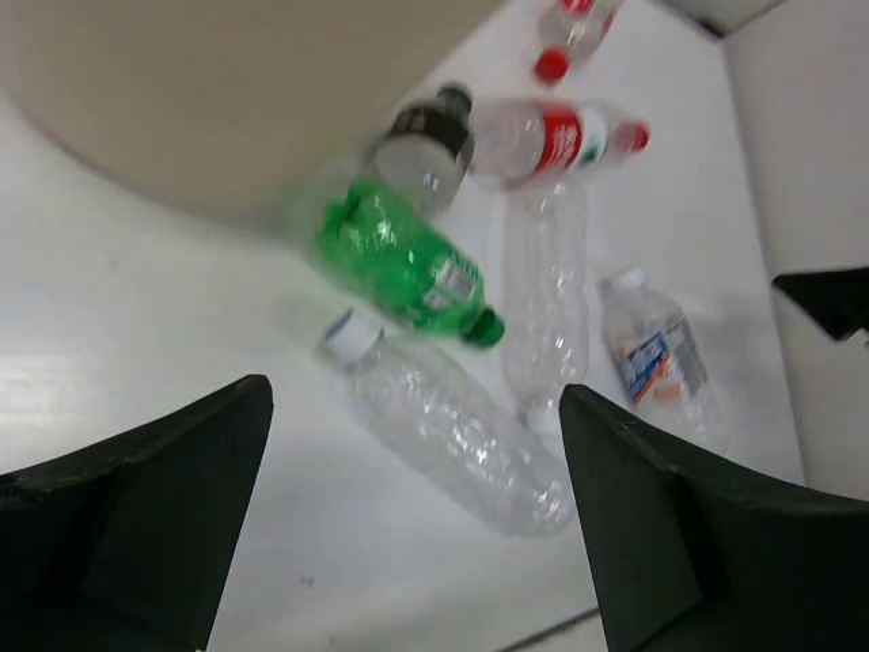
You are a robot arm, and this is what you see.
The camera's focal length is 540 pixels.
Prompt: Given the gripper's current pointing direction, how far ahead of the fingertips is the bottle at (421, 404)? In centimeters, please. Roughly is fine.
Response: Only counting the approach direction, the bottle at (421, 404) is forward of the fingertip plane by 12 cm.

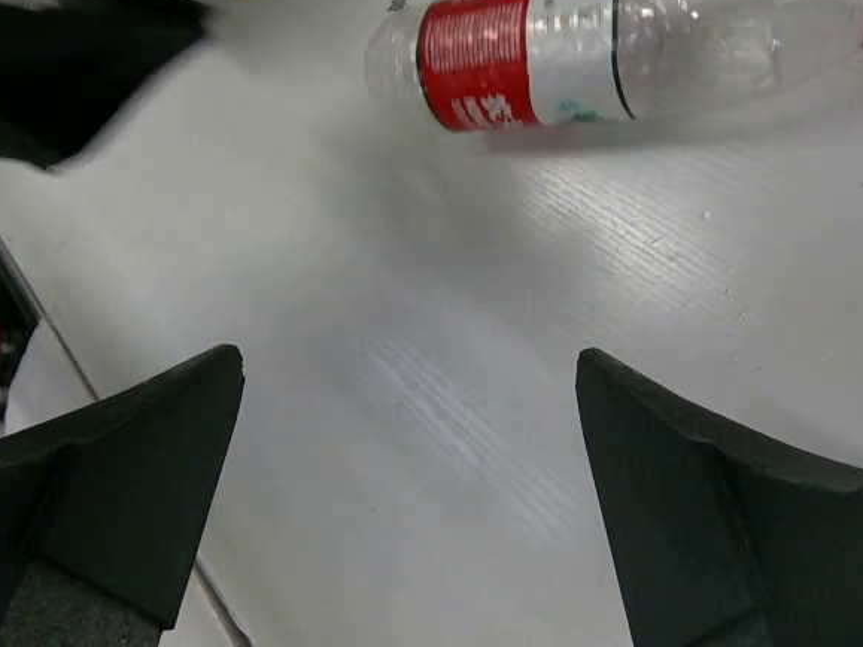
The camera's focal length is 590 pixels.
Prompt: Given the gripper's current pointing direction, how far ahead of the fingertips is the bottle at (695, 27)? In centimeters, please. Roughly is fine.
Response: Only counting the approach direction, the bottle at (695, 27) is forward of the fingertip plane by 13 cm.

